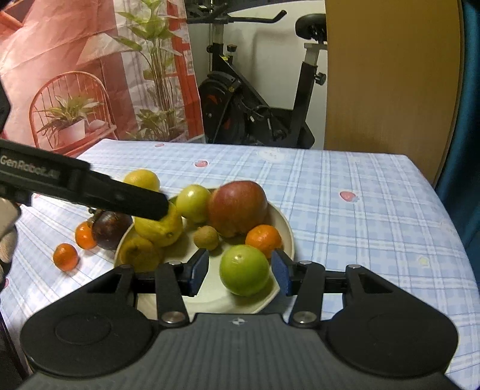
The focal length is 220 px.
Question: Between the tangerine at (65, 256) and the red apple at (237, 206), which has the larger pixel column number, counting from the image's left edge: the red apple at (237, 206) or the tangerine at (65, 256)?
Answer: The red apple

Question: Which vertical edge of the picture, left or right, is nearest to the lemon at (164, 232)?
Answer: Left

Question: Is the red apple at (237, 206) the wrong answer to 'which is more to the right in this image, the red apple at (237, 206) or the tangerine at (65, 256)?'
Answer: No

